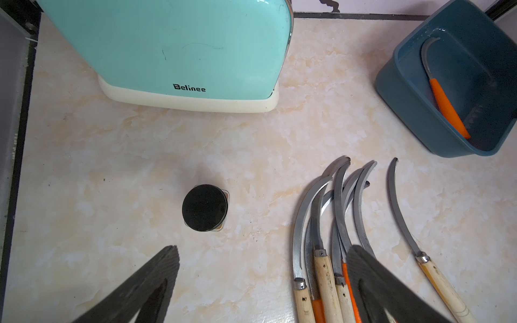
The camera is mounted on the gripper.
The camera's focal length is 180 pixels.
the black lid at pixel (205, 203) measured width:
42 mm
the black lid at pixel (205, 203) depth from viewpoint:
175 mm
